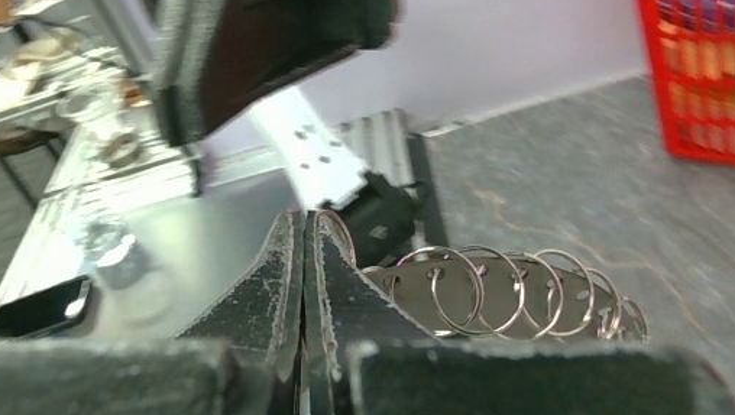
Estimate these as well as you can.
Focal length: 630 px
Identify whichever of pixel (20, 41) and pixel (235, 305) lies farther from the camera.
pixel (20, 41)
Identify whichever of pixel (473, 126) and pixel (488, 214) lies farther from the camera.
pixel (473, 126)
Identify whichever of pixel (431, 62) and pixel (491, 195) lies farther from the camera.
pixel (431, 62)
camera to pixel (374, 227) distance pls
Answer in mm. Spell it out.
five hundred forty-one millimetres
Roughly how far is pixel (473, 126) from pixel (374, 227) in the actual scene, in mm? Spell it out.
three hundred seventeen millimetres
